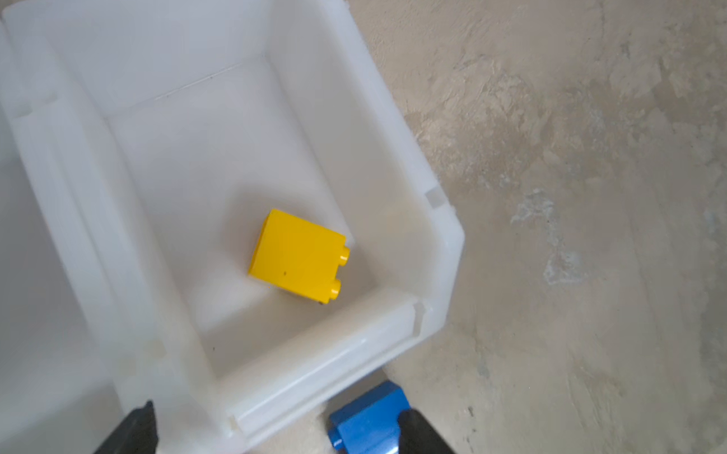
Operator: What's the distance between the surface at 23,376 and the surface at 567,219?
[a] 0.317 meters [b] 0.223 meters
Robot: a
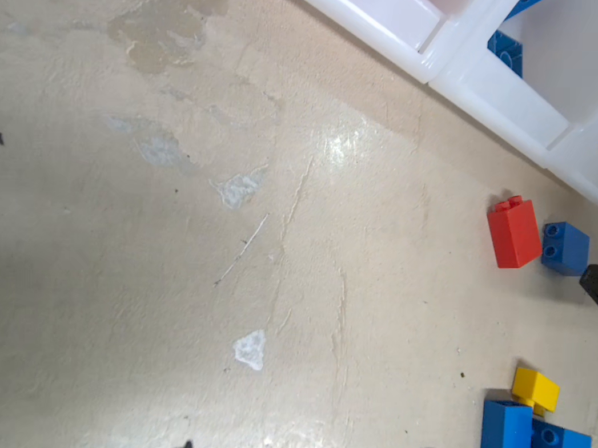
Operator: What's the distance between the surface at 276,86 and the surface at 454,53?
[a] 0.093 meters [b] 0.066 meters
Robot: a
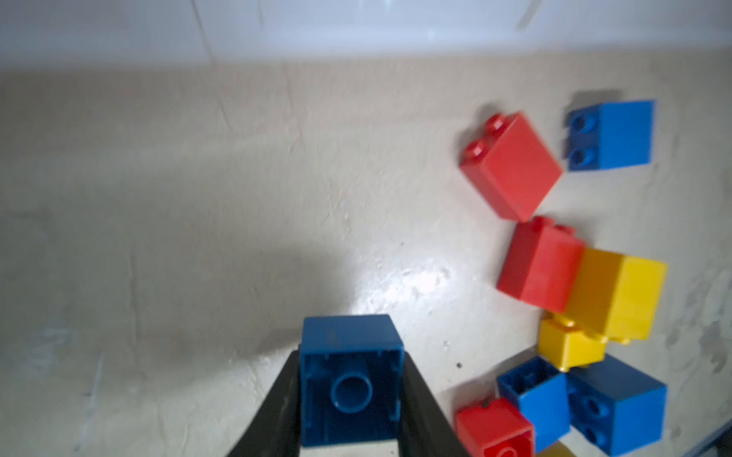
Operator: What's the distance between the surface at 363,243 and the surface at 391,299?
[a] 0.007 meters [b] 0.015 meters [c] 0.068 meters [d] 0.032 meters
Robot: d
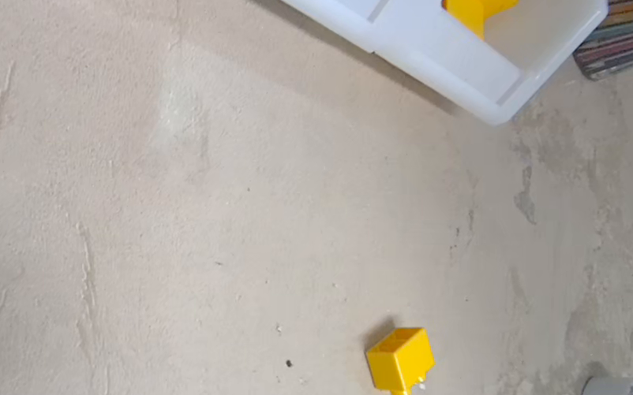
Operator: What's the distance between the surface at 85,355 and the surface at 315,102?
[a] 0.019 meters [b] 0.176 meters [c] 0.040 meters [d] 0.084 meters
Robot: b
